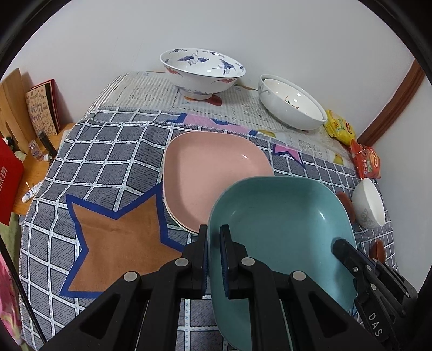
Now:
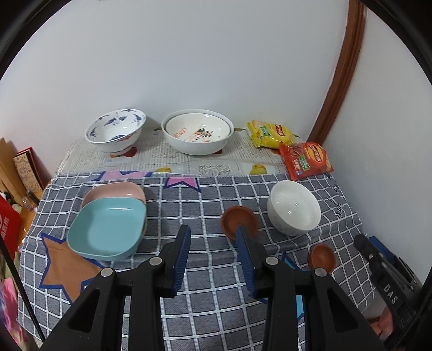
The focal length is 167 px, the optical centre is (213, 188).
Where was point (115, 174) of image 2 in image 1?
[204, 120]
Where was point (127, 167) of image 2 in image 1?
[216, 116]
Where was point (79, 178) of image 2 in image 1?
[140, 116]
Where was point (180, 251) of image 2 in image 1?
on the gripper
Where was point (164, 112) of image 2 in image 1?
[250, 69]
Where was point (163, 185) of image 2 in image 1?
[271, 151]
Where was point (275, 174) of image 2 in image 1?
[349, 168]
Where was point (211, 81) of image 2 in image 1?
[306, 59]
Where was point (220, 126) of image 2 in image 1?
[307, 105]
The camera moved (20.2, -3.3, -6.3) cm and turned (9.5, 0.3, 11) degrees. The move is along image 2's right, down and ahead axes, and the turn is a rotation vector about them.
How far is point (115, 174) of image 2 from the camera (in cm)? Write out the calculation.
Match in image 1: (204, 120)
Lens distortion: too large to triangulate
Estimated depth ≈ 35.0 cm
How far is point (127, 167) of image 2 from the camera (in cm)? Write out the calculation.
Match in image 1: (216, 116)
Lens distortion: too large to triangulate
Estimated depth ≈ 38.2 cm
